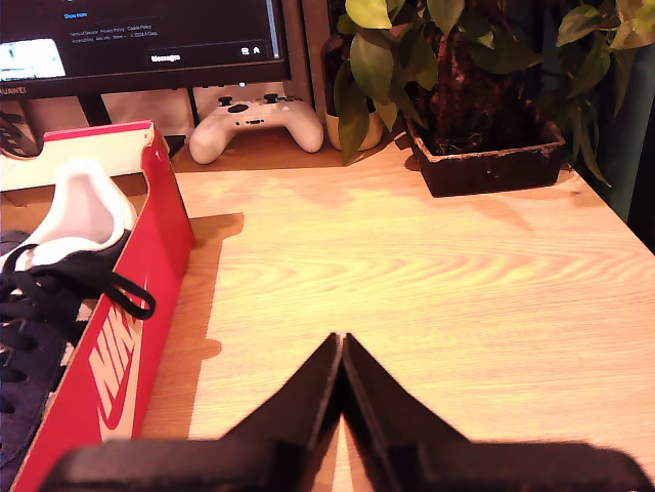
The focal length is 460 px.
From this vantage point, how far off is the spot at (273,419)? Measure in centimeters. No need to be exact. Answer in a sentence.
Looking through the camera, the spot at (273,419) is about 8 centimeters away.

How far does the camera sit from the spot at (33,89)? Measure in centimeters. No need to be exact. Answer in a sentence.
The range from the camera to the spot at (33,89) is 45 centimeters.

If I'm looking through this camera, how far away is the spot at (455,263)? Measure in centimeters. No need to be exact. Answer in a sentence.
The range from the camera to the spot at (455,263) is 36 centimeters.

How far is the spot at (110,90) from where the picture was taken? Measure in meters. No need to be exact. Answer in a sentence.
From the lens, the spot at (110,90) is about 0.44 meters away.

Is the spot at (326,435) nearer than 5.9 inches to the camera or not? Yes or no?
Yes.

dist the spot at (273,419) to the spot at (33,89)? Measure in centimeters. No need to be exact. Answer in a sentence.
A string stretched from the spot at (273,419) to the spot at (33,89) would measure 50 centimeters.

